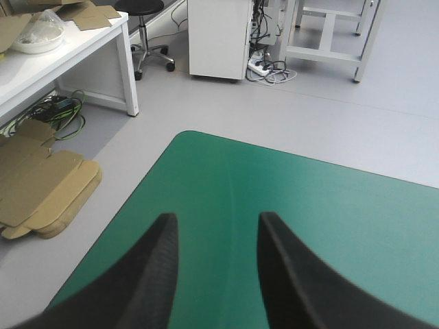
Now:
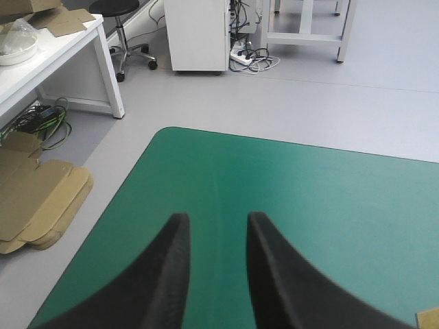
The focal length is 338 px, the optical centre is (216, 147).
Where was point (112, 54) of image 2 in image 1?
[133, 52]
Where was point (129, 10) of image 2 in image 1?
[153, 11]
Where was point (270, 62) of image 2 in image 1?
[287, 75]
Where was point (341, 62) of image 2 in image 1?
[358, 82]
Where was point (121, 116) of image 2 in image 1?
[134, 114]
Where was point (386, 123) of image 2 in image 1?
[399, 147]
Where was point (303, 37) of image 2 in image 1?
[322, 53]
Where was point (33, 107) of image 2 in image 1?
[50, 97]
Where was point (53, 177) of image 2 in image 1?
[63, 167]
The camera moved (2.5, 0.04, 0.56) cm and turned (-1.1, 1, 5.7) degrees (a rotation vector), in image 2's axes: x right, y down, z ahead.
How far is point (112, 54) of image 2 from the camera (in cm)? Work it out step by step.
In image 1: (133, 52)
Lens distortion: small
Without the rotation = (133, 52) rotated by (1.1, -1, -5.7) degrees = (117, 54)
Shift in x = 117 − 112 = 5 px, too small to triangulate
Depth by eye ≈ 277.4 cm
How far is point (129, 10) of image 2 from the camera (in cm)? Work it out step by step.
In image 1: (153, 11)
Lens distortion: small
Without the rotation = (153, 11) rotated by (1.1, -1, -5.7) degrees = (133, 10)
Shift in x = 133 − 129 = 4 px, too small to triangulate
Depth by eye ≈ 249.7 cm
